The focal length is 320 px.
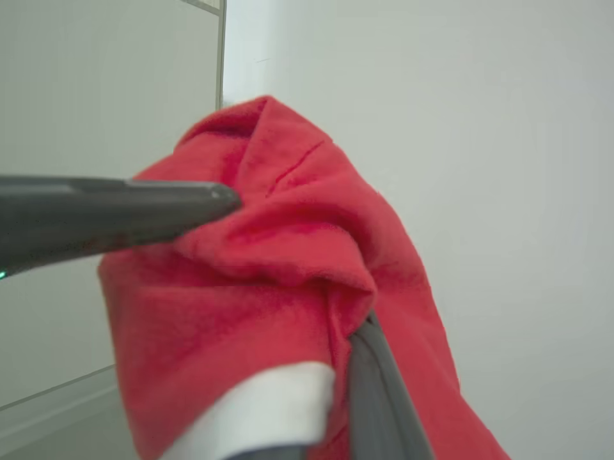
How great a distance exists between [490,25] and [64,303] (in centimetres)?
83.7

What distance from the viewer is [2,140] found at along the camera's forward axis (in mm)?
479

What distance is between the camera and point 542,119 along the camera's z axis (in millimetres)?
455

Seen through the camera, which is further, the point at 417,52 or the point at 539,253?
the point at 417,52

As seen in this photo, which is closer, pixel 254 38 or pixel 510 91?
pixel 510 91

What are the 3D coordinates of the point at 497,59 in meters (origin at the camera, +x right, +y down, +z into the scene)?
(0.305, -0.274, 0.490)

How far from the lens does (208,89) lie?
71.3 centimetres

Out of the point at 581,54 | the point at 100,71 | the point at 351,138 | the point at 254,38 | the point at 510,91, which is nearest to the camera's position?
the point at 581,54

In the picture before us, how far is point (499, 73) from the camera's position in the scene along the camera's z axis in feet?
1.609

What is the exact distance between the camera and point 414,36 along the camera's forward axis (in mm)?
587

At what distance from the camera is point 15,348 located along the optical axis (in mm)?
515

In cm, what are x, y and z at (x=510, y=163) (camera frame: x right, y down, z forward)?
(33.4, -11.0, 49.3)

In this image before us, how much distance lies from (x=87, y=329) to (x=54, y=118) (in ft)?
1.178

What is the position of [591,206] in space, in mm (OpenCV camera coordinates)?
(419, -37, 420)

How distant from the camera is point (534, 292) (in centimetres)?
48.5

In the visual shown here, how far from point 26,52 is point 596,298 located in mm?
927

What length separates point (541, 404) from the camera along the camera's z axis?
19.34 inches

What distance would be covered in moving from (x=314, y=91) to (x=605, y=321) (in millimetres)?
737

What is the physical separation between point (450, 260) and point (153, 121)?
0.638 metres

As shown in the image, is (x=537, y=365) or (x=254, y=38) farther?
(x=254, y=38)

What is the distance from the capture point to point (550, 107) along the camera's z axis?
1.464ft

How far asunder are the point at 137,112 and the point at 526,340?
820 millimetres

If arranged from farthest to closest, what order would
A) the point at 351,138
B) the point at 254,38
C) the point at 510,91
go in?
the point at 254,38 → the point at 351,138 → the point at 510,91
